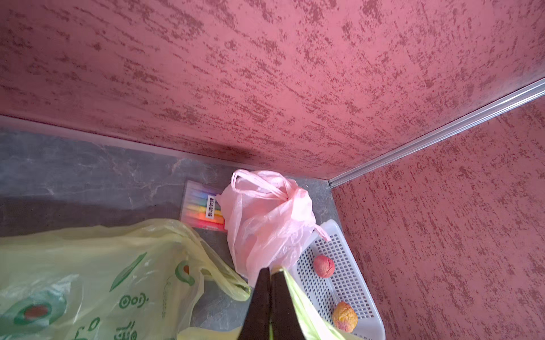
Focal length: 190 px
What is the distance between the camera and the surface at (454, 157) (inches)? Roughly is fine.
I'd estimate 26 in.

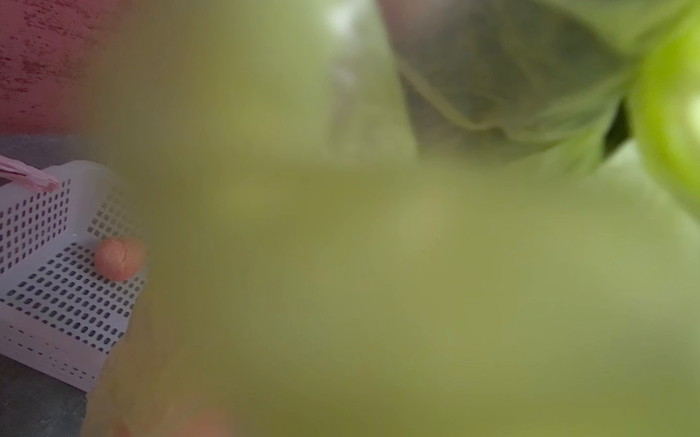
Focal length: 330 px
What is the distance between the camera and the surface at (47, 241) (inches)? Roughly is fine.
I'd estimate 16 in.

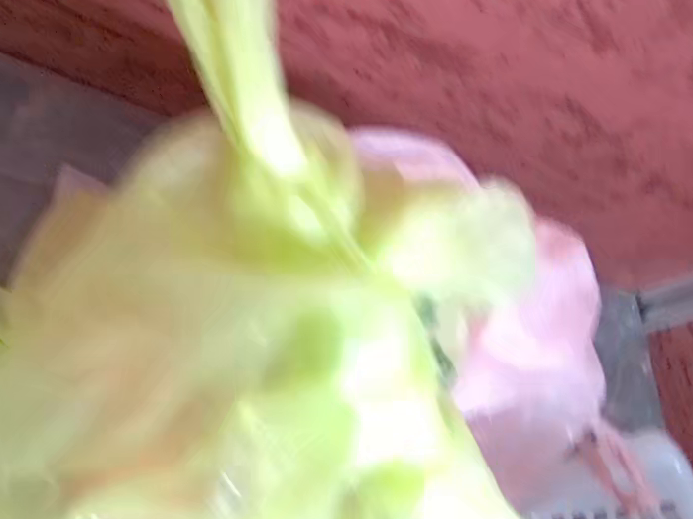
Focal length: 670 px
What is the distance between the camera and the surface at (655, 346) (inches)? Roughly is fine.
I'd estimate 36 in.

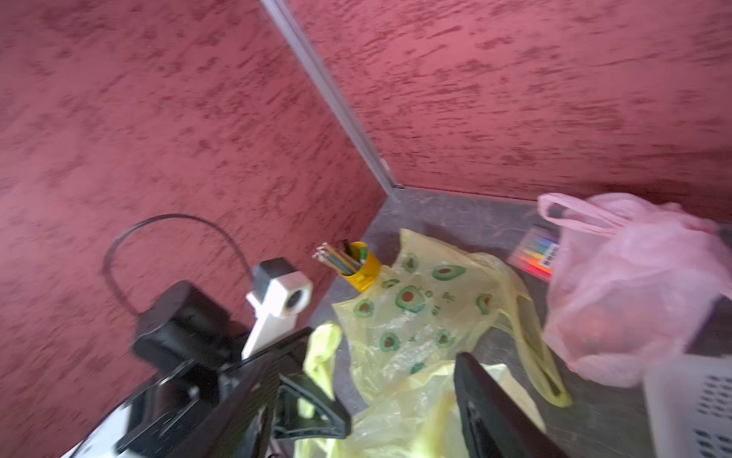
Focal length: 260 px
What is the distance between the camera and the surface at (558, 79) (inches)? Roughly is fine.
I'd estimate 15 in.

